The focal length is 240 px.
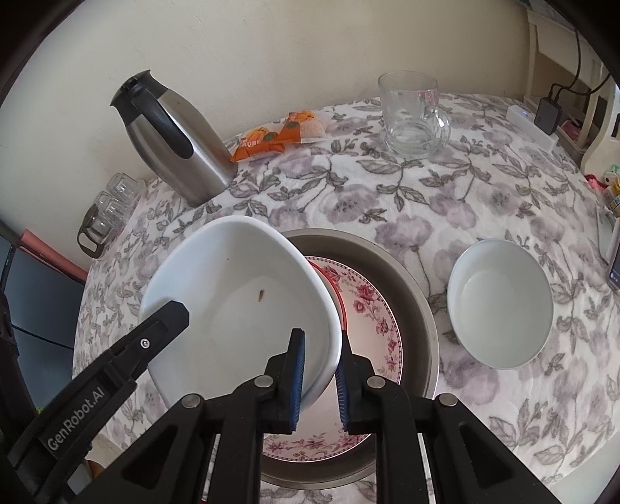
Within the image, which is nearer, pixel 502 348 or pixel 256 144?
pixel 502 348

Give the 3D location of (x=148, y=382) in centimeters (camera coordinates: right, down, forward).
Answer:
(-26.3, 17.3, 28.3)

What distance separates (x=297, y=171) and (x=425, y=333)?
0.290 metres

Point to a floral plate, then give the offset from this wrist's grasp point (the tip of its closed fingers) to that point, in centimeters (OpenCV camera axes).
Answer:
(368, 306), offset (4.4, -0.9, 6.6)

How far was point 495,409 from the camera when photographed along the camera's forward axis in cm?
15.4

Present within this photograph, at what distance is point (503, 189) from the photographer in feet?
0.765

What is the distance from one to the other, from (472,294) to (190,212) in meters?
0.446

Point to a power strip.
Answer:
[531,128]

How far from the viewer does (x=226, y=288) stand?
0.522 ft

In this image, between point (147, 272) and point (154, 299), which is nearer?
point (154, 299)

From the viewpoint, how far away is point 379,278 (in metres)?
0.190

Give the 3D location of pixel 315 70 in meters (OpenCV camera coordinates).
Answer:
(0.002, -0.423, 0.362)

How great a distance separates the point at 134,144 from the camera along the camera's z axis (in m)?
0.261

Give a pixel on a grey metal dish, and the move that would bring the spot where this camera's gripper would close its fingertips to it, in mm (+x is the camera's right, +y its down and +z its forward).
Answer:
(411,279), offset (76, -32, 49)

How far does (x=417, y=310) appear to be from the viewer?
0.549ft

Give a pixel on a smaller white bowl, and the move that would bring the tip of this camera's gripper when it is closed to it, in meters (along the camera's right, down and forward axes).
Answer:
(500, 302), offset (0.178, -0.008, 0.048)

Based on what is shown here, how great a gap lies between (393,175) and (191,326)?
29.1 cm

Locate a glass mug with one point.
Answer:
[411,113]

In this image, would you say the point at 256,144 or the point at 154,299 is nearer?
the point at 154,299

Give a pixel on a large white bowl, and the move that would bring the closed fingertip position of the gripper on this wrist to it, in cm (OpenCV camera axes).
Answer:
(240, 291), offset (-5.3, -2.4, 3.4)

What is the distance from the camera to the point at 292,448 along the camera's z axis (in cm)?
15.9

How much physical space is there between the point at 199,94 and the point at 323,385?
592 millimetres

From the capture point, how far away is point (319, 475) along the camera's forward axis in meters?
0.136
